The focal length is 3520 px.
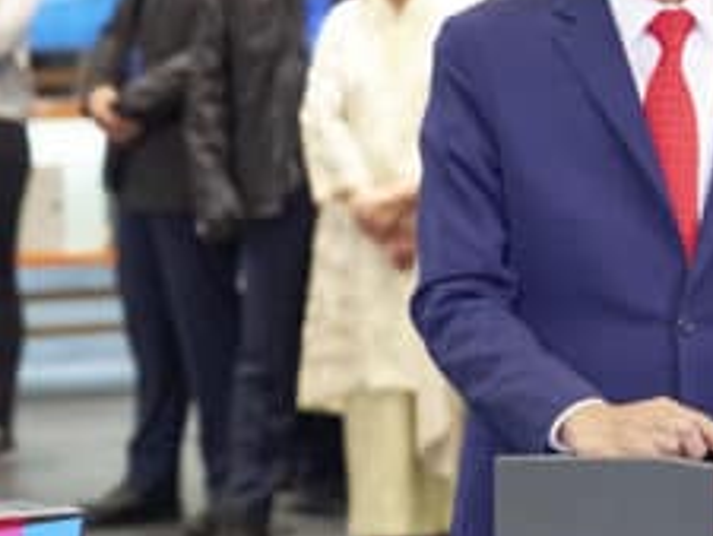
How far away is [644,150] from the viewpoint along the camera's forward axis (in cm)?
350

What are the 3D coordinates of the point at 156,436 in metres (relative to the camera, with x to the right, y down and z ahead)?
(-0.52, 0.43, 9.11)

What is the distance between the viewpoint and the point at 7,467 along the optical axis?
10089 millimetres

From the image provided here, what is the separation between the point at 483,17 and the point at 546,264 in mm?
267

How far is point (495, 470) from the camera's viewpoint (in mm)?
3370

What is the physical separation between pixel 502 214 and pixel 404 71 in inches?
164

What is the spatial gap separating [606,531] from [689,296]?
393 mm

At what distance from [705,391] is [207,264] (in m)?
5.20

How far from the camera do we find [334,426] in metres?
9.47

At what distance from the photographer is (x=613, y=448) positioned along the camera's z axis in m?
3.27

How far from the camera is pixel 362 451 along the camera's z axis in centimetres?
789

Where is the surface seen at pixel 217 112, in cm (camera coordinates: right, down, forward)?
(-33, -37, 841)

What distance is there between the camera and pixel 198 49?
8425 millimetres

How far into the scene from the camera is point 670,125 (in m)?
3.54

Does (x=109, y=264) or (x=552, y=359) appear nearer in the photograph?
(x=552, y=359)

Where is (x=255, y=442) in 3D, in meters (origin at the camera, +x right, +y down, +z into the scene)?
(-0.24, 0.42, 8.40)

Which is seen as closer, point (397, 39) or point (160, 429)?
point (397, 39)

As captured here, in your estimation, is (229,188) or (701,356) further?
(229,188)

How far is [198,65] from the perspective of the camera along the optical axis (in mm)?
8425

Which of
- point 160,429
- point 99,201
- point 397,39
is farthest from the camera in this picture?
point 99,201

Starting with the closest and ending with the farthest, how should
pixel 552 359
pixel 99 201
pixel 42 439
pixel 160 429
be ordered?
pixel 552 359 < pixel 160 429 < pixel 42 439 < pixel 99 201

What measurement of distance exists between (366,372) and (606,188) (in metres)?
4.39

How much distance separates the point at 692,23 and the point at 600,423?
0.49 m
